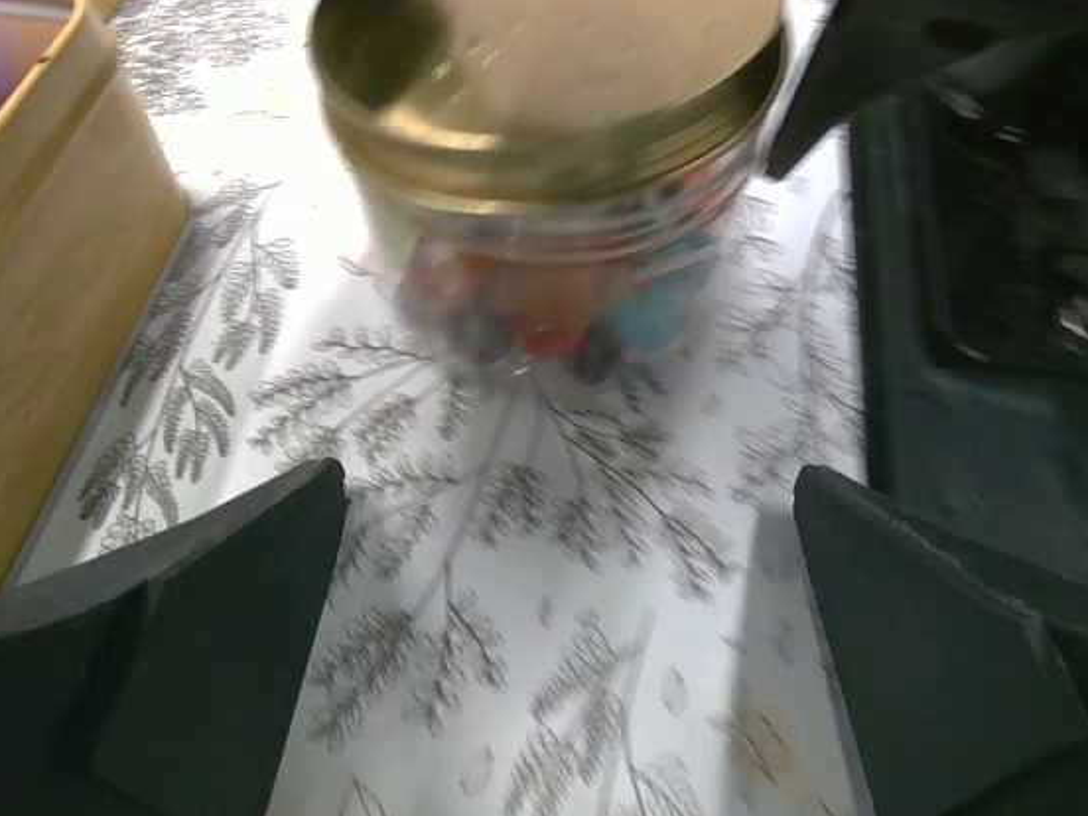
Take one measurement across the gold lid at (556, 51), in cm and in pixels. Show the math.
Real size ≈ 7.7 cm
Endpoints: (312, 51), (781, 51)
Size in pixels = 781 - 312 = 469 px
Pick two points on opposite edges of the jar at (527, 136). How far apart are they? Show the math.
Real size ≈ 7.0 cm
Endpoints: (334, 136), (759, 136)
Size in pixels = 759 - 334 = 425 px
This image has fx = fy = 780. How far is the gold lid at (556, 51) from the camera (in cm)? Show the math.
Distance from the camera = focal length · real size / size in pixels = 780 · 7.7 / 469 = 12.8 cm
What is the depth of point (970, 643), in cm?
8.4
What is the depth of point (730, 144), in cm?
12.1
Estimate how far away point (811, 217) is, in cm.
20.4
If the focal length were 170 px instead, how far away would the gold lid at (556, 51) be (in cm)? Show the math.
Distance from the camera = focal length · real size / size in pixels = 170 · 7.7 / 469 = 2.8 cm
